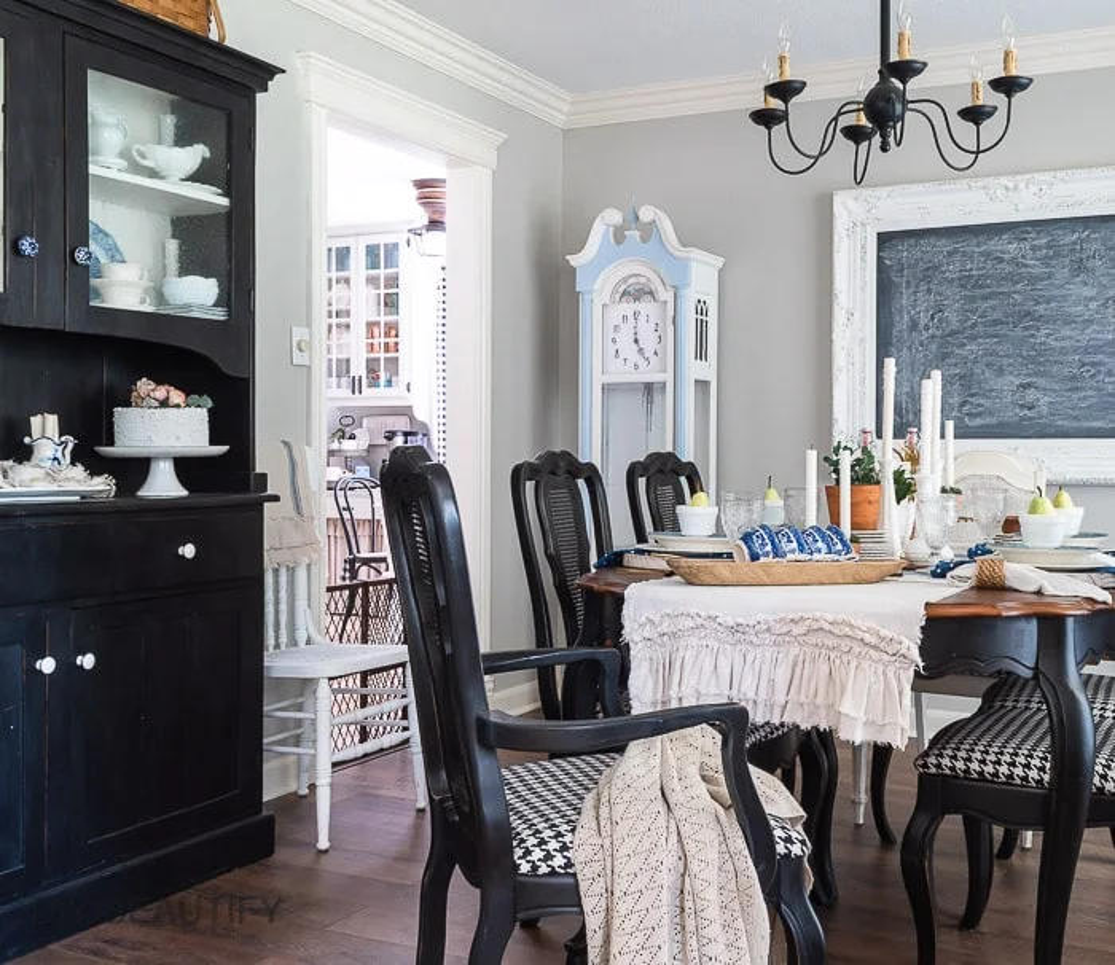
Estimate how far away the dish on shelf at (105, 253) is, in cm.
294.7
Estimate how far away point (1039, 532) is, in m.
2.668
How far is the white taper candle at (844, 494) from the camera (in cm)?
285.5
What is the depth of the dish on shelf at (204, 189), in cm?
323.2
